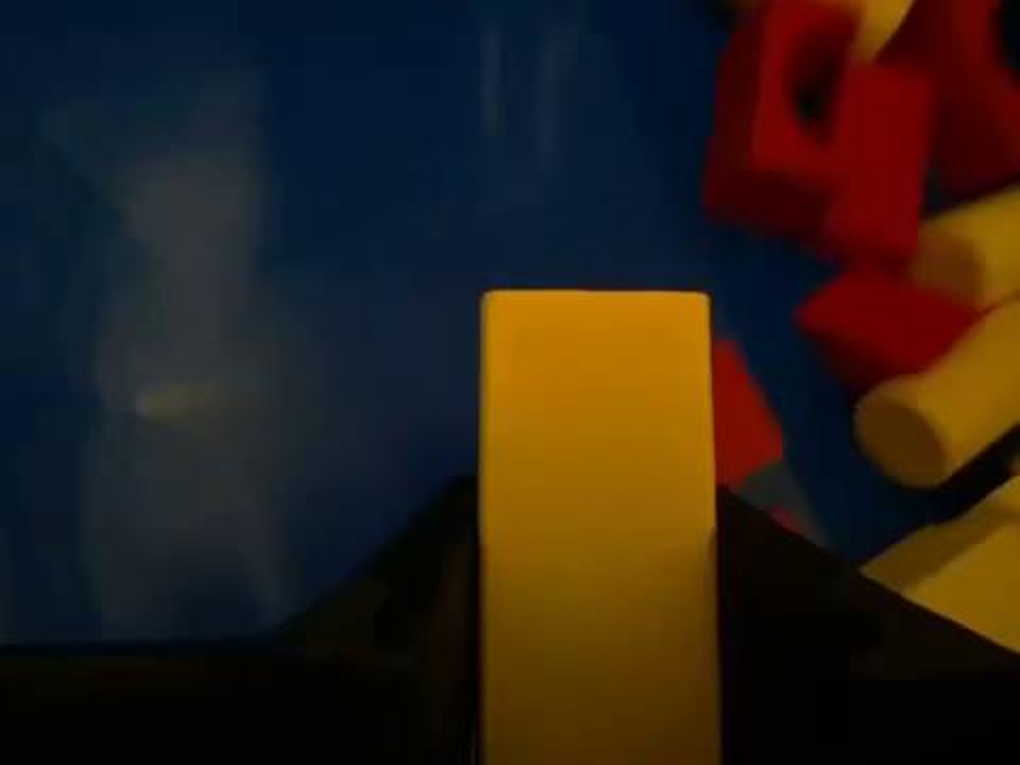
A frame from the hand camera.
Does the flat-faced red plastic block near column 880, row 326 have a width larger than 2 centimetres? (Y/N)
Y
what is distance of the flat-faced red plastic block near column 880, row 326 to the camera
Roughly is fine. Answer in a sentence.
Measured from the camera, the flat-faced red plastic block near column 880, row 326 is 18 centimetres away.
